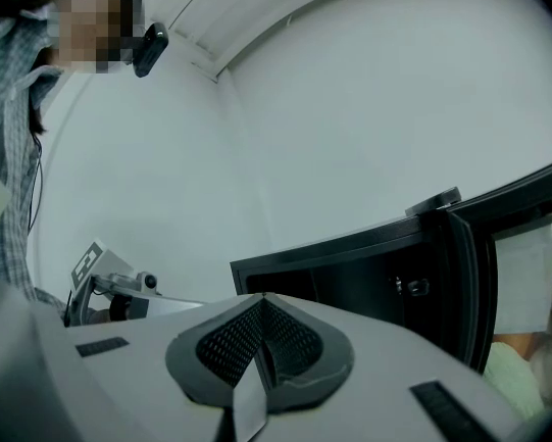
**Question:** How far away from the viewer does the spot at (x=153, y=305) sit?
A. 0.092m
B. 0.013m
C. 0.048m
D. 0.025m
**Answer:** A

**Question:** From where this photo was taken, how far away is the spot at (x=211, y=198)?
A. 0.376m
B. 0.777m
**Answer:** B

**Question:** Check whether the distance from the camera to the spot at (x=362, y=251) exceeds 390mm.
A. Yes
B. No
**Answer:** B

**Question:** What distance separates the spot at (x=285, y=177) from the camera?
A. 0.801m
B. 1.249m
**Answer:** A

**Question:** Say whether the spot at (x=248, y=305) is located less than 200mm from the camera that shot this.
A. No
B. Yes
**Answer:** B

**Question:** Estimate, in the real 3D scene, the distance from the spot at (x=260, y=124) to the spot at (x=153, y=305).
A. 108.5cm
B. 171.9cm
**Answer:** A

